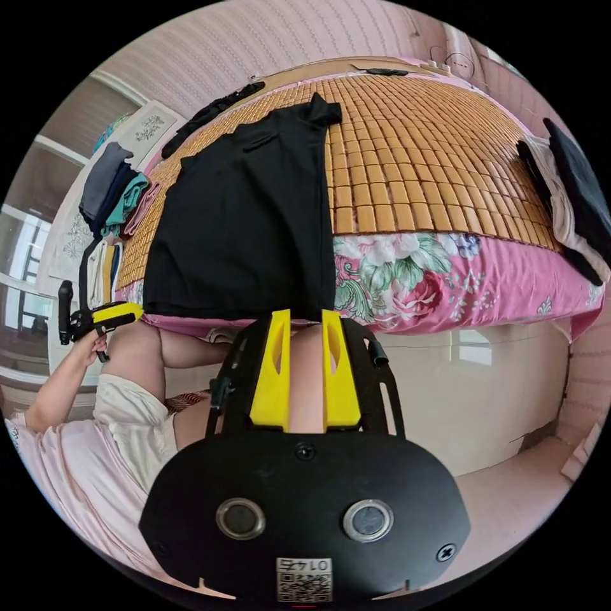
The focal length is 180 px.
In three-dimensional space, how far apart are pixel (437, 228) and pixel (397, 300) (inches)? Return JSON.
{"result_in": 4.1}
Need to know the nearer one: pixel (437, 228) or pixel (226, 243). Return JSON.
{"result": "pixel (437, 228)"}
what is distance of pixel (191, 273) to the camera
(in inches) Return JSON.
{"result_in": 11.3}
Pixel (200, 277) and pixel (397, 300): which is further from the camera? Return JSON.
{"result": "pixel (200, 277)"}
Can you tell how far pixel (345, 191) is from the camera (inches)? Return JSON.
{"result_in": 8.4}
Would you say pixel (239, 181) sits under 21 inches away from the camera? Return JSON.
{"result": true}
